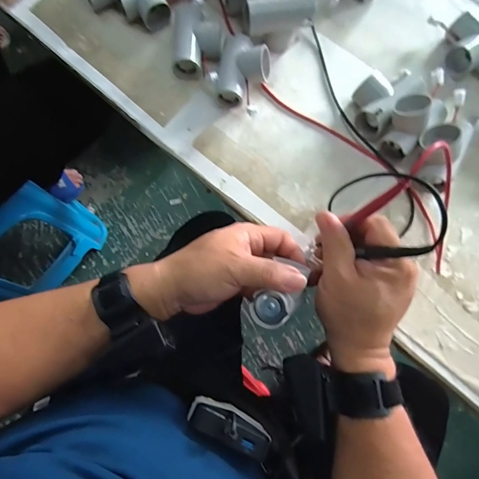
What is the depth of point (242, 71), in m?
0.360
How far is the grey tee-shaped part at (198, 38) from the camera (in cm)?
39.0
